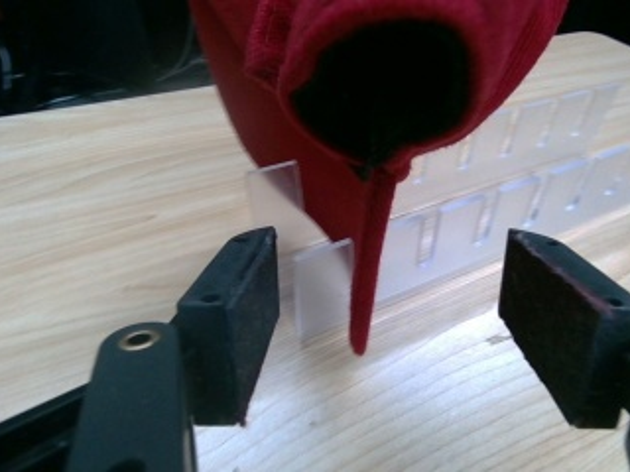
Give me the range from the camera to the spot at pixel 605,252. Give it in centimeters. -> 26.9 cm
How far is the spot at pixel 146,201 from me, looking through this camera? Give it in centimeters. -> 30.7 cm
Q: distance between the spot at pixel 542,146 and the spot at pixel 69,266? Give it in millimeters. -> 337 mm
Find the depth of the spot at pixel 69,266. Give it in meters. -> 0.265 m
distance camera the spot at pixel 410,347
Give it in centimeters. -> 22.3 cm
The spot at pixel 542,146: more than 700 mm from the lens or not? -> nope
